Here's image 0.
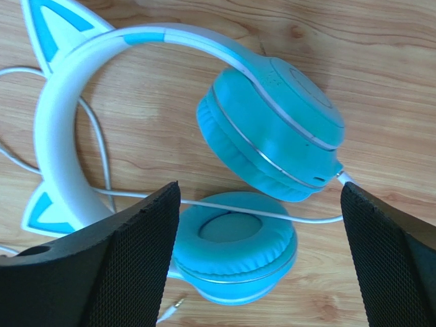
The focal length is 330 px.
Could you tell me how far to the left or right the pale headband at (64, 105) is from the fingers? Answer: Estimate: 5.2 inches left.
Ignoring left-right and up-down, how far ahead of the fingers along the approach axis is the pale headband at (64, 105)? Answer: 2.9 inches or so.
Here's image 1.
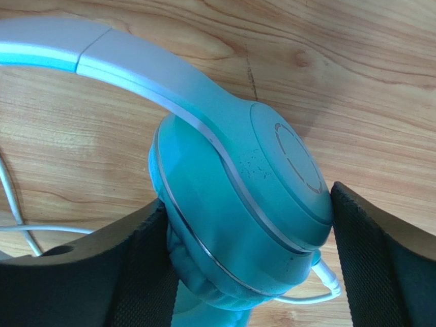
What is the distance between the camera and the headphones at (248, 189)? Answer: I'd say 3.9 inches.
